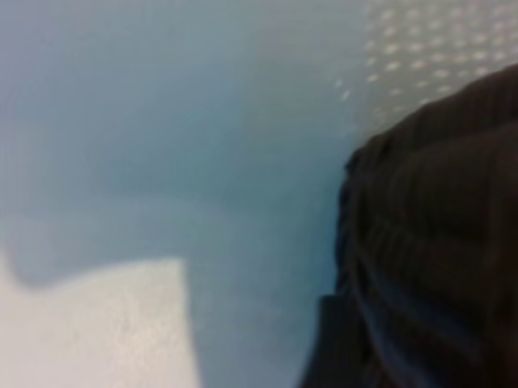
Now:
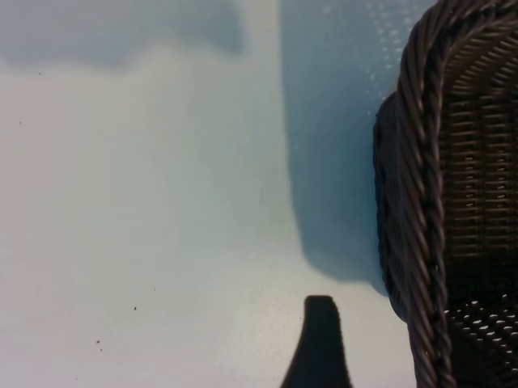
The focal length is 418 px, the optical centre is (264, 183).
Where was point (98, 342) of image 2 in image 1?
out of view
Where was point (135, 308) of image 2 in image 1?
out of view
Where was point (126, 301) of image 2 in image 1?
out of view
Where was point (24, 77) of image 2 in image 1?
out of view
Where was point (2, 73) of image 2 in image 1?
out of view
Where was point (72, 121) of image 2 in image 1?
out of view
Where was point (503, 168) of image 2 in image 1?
out of view
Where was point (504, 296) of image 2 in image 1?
out of view
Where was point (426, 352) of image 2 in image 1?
out of view
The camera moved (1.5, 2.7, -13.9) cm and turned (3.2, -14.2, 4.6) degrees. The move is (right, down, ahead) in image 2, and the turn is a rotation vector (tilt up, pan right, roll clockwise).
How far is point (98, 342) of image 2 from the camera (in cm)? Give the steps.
Match in image 1: out of view, so can't triangulate
Estimated depth ~ 27.3 cm
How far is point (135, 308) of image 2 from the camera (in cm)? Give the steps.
Match in image 1: out of view, so can't triangulate
Estimated depth ~ 27.8 cm
